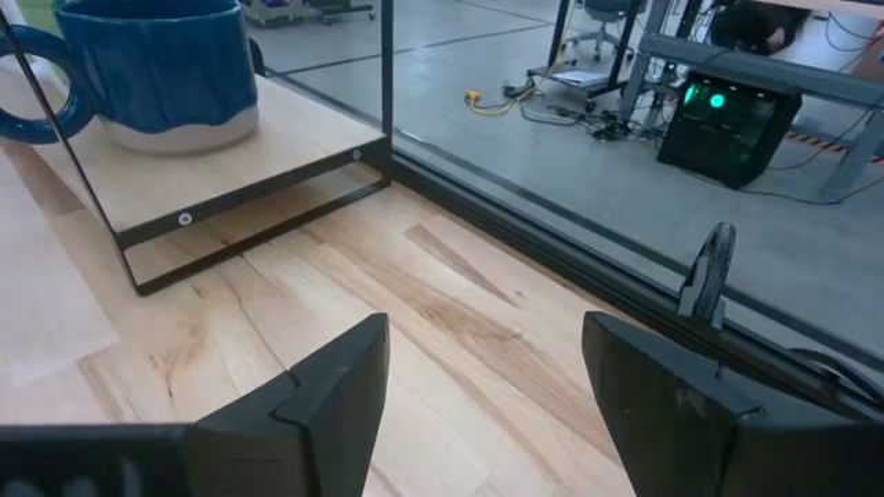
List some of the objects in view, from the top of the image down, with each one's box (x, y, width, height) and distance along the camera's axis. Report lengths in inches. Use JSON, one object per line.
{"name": "blue mug", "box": [0, 0, 258, 153], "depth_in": 10.9}
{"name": "gray workbench", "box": [620, 0, 264, 202], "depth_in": 82.6}
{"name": "black metal shelf rack", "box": [0, 0, 394, 295], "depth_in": 14.4}
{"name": "black computer tower", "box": [657, 69, 144, 120], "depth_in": 89.9}

